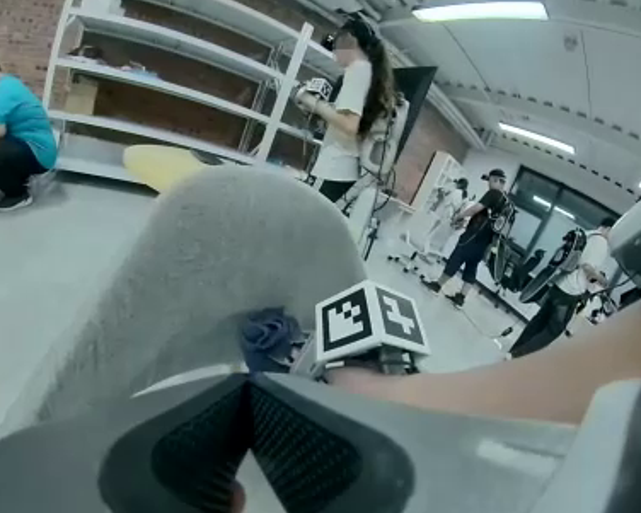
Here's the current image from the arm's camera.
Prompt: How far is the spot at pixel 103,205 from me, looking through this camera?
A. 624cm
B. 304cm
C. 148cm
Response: C

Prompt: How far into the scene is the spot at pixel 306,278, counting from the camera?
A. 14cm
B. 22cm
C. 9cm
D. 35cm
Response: D

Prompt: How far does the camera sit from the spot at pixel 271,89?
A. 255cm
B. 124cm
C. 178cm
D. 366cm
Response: A

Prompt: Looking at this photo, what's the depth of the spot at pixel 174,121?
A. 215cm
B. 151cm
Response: A

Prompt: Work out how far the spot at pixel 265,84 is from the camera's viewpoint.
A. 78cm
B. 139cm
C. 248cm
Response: C

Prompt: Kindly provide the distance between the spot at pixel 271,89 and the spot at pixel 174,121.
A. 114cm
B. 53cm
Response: A

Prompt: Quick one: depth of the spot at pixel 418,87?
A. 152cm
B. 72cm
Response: A

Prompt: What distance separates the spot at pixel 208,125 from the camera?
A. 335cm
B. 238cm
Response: B

